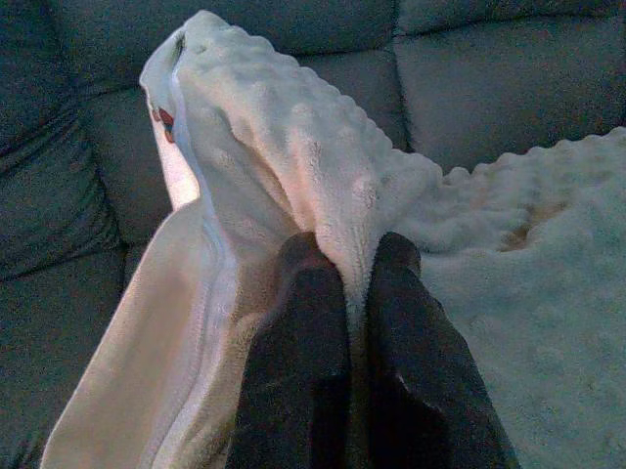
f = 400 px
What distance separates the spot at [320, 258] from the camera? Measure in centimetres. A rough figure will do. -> 8 cm
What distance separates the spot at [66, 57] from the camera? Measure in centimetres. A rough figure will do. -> 59 cm
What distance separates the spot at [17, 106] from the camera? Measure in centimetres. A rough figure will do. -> 57 cm
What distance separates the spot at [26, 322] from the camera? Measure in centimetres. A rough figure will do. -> 57 cm
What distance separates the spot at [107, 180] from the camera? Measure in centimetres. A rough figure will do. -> 66 cm
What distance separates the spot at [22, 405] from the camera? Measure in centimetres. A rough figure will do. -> 47 cm
